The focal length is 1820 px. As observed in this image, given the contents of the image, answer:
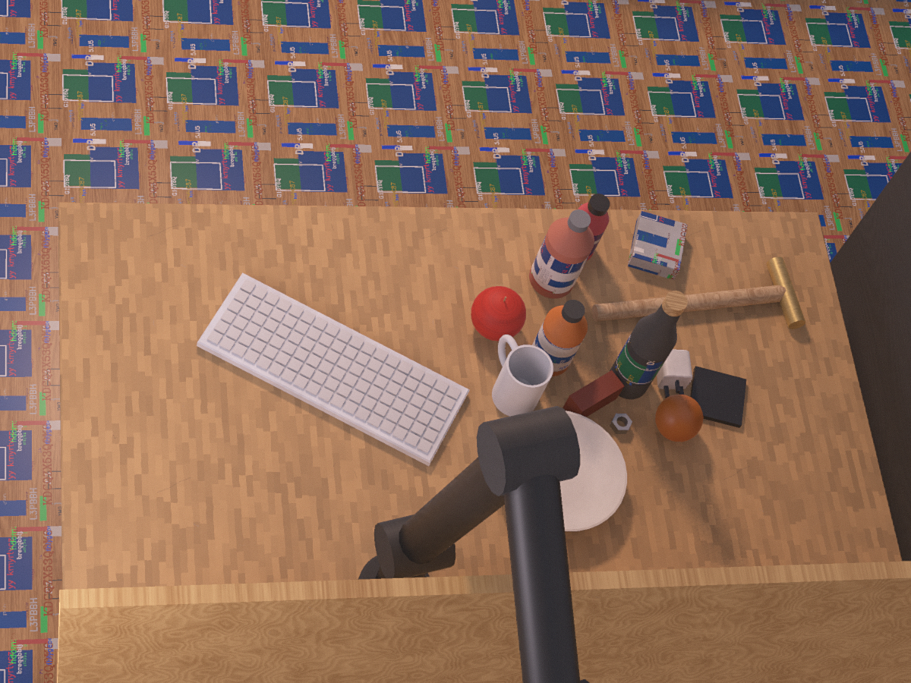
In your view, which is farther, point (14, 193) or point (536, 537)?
point (14, 193)

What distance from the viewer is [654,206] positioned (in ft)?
11.74

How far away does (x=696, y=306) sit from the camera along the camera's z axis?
266.0cm

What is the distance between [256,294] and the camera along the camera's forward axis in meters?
2.53

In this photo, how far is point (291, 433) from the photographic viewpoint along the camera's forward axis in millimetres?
2452

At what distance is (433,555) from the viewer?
2142mm

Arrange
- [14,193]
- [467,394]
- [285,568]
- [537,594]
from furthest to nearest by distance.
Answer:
[14,193] > [467,394] > [285,568] > [537,594]

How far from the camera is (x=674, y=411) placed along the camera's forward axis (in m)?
2.52

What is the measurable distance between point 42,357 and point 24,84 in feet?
1.91

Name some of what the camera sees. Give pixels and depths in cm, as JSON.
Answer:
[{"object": "tile", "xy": [719, 395], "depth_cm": 260.6}, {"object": "nut", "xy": [622, 419], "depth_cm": 255.8}]

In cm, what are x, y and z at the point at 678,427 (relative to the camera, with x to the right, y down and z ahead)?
(30.9, 11.9, 251.5)

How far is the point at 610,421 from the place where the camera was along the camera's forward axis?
8.400ft

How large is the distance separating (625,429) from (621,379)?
0.07 m

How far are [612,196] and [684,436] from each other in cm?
112.5

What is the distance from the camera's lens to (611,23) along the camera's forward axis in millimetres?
3784

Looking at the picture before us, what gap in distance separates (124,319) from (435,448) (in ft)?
1.51

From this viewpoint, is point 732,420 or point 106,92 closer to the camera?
point 732,420

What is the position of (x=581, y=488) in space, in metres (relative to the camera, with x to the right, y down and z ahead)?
(0.173, 0.202, 2.495)
